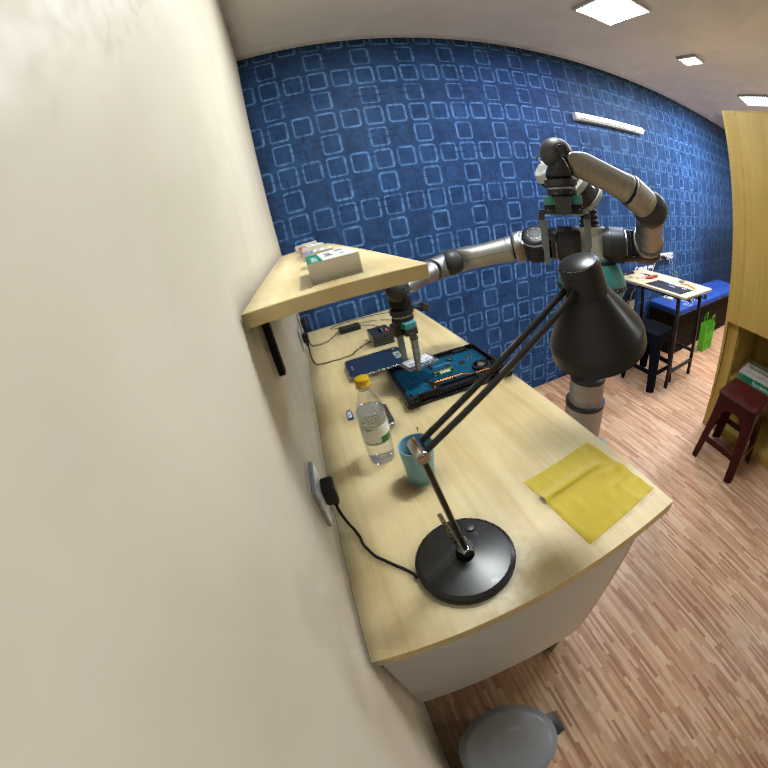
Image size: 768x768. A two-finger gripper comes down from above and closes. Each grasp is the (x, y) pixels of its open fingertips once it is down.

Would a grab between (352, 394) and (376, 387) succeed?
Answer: Yes

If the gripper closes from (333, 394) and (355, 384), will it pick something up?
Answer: No

